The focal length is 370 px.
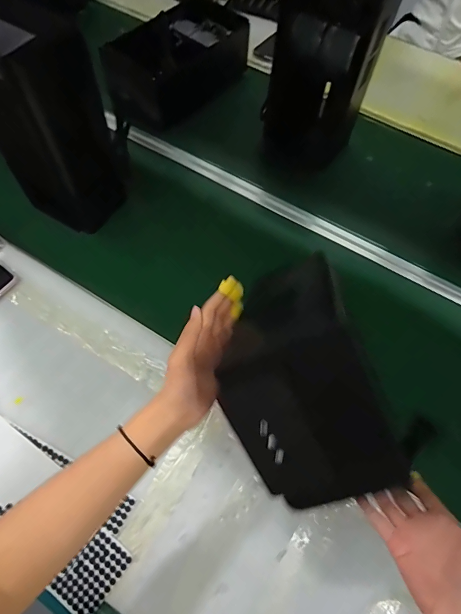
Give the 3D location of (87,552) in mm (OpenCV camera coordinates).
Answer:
(-217, 375, 538)

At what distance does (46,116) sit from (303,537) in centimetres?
80.3

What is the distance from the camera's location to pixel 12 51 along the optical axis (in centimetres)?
53.3

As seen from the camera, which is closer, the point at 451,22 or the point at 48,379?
the point at 48,379

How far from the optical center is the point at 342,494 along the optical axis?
36.9 centimetres

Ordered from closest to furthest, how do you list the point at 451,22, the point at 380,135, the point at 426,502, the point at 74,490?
the point at 74,490, the point at 426,502, the point at 380,135, the point at 451,22

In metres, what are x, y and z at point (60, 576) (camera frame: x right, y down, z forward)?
(-0.253, 0.402, 0.523)

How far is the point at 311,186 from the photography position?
3.313 feet

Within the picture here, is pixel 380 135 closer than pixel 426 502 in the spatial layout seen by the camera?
No

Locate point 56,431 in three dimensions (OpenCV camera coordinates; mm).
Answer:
(-301, 218, 624)

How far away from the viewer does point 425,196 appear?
91.9 centimetres

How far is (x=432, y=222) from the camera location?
91.3cm

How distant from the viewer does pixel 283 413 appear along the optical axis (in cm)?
35.5

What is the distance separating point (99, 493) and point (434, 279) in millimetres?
879

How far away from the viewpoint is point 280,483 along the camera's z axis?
373mm

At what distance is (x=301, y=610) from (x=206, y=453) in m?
0.262

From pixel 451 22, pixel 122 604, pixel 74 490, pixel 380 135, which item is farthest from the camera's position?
pixel 451 22

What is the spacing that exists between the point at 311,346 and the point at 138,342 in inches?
16.16

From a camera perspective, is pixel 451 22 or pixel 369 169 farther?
pixel 451 22

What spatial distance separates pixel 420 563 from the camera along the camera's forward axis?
1.119 feet

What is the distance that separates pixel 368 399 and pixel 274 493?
0.459 feet

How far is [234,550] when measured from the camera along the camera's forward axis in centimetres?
55.0

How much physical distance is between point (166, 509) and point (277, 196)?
812 millimetres
